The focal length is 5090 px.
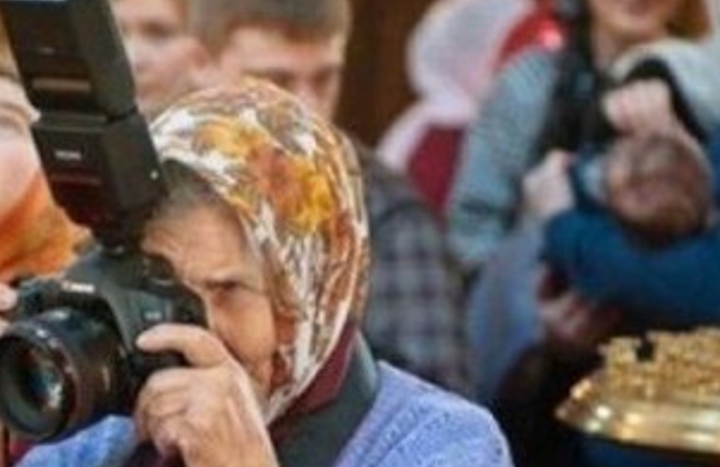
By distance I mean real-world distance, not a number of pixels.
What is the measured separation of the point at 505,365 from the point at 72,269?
373 centimetres

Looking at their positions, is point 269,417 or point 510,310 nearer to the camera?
point 269,417

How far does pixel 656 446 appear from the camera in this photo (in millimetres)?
4661

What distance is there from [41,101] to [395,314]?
3.09 m

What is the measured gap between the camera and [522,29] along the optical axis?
10.3 metres

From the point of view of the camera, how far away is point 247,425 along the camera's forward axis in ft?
10.4

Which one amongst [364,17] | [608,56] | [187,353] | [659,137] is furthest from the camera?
[364,17]

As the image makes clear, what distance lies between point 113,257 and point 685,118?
131 inches

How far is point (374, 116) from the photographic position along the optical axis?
1473 centimetres

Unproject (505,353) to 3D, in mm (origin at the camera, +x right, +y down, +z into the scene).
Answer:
(199, 163, 6943)

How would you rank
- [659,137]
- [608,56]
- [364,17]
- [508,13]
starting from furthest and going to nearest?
[364,17]
[508,13]
[608,56]
[659,137]

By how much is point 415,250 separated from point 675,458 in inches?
67.0

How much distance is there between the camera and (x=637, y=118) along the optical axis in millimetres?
6376

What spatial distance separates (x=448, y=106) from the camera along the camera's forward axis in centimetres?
1019

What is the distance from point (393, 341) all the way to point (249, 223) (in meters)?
2.95

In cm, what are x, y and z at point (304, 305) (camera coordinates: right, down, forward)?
(-4, 5, 335)

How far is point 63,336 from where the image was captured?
3.13 metres

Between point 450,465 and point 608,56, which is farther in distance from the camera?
point 608,56

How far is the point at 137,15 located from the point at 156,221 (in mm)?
3802

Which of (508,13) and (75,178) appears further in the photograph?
(508,13)

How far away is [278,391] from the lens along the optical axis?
11.0ft

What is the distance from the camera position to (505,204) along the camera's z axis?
803 cm

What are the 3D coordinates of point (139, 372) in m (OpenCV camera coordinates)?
(-0.14, 0.09, 3.16)
